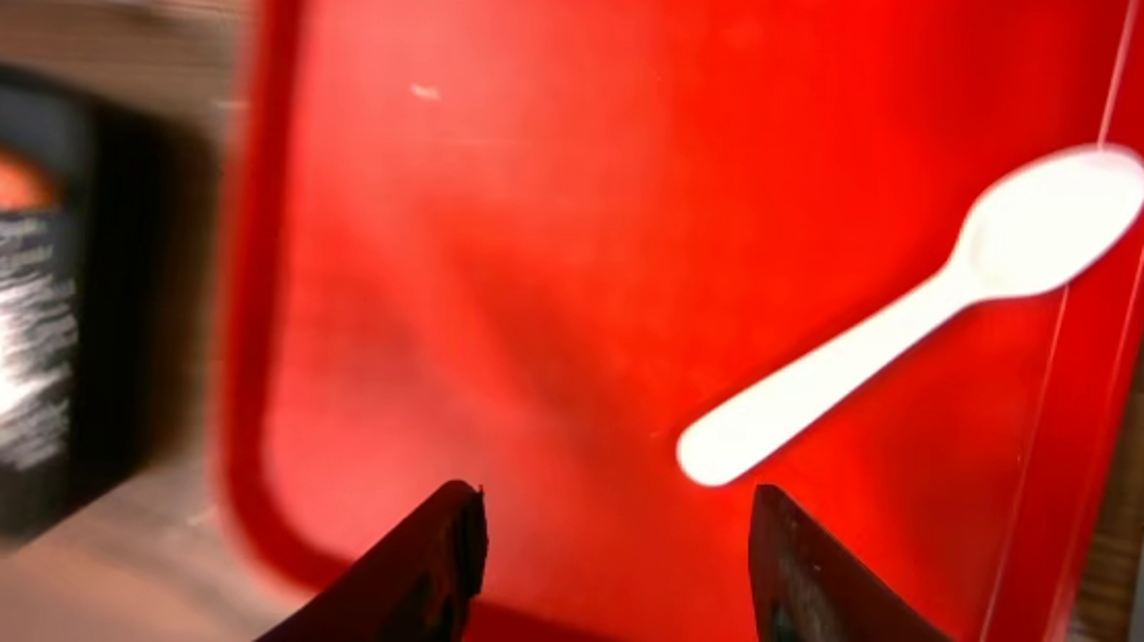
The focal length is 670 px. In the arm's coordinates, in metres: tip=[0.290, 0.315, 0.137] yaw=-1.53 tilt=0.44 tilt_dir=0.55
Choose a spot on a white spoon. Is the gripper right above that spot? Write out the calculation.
White spoon: pixel (927, 319)
Where the gripper would land: (701, 352)
Offset right in the image ≈ 0.070 m
Offset up in the image ≈ 0.014 m
Image right, in the arm's axes = (cos(yaw), sin(yaw)) = (cos(-1.53), sin(-1.53)) = (0.041, -0.999)
Image up, in the arm's axes = (-sin(yaw), cos(yaw)) = (0.999, 0.041)
Move = offset right * image right + offset up * image up = 0.070 * (0.041, -0.999) + 0.014 * (0.999, 0.041) = (0.017, -0.069) m
Goal = tip + move = (0.290, 0.315) + (0.017, -0.069) = (0.307, 0.246) m
Distance to move = sqrt(0.017^2 + (-0.069)^2) = 0.071 m
Lined up (within 0.02 m)? 0.071 >= 0.02, so no
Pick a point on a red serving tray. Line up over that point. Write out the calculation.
Red serving tray: pixel (471, 208)
Where the gripper would land: (701, 352)
Offset right in the image ≈ -0.084 m
Offset up in the image ≈ 0.049 m
Image right, in the arm's axes = (cos(yaw), sin(yaw)) = (cos(-1.53), sin(-1.53)) = (0.041, -0.999)
Image up, in the arm's axes = (-sin(yaw), cos(yaw)) = (0.999, 0.041)
Move = offset right * image right + offset up * image up = -0.084 * (0.041, -0.999) + 0.049 * (0.999, 0.041) = (0.046, 0.086) m
Goal = tip + move = (0.290, 0.315) + (0.046, 0.086) = (0.336, 0.401) m
Distance to move = sqrt(0.046^2 + 0.086^2) = 0.098 m
Lined up before the move (within 0.02 m)? 0.098 >= 0.02, so no
